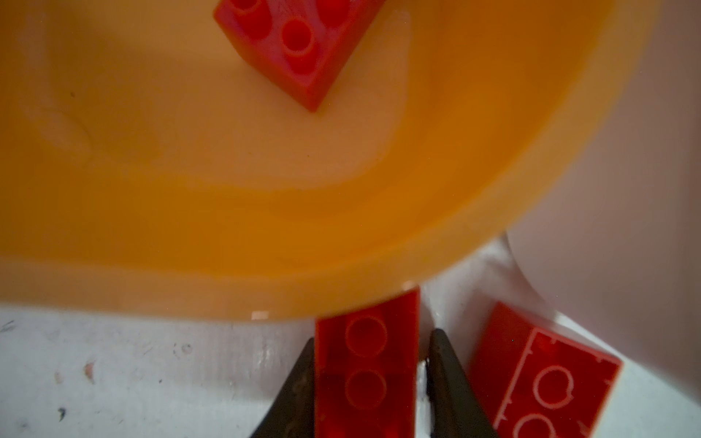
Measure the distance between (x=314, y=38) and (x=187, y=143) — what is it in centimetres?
5.8

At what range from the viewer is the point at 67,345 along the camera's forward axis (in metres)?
0.10

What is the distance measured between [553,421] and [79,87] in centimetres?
19.4

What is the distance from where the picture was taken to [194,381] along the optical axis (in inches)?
3.88

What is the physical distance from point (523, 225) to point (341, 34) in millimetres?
77

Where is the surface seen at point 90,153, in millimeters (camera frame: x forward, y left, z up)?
(86, 92, 20)

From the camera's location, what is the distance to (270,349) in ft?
0.32

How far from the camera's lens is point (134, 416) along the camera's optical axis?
3.90 inches

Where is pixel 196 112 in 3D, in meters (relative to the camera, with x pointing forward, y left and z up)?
(0.088, 0.056, 0.034)

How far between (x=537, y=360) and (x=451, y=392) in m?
0.04

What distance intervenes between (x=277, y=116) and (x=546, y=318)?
12.6 centimetres

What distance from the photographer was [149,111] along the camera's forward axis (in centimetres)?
8.7

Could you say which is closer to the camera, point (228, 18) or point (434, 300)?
point (228, 18)

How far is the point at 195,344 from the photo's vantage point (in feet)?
0.32

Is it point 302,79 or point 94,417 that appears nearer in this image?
point 302,79

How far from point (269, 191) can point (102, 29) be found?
7.8 cm

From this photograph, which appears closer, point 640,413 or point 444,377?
point 444,377

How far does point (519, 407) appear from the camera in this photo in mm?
80

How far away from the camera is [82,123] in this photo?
8.6cm

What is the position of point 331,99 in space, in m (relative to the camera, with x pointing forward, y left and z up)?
(0.088, 0.008, 0.039)

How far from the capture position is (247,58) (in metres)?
0.08
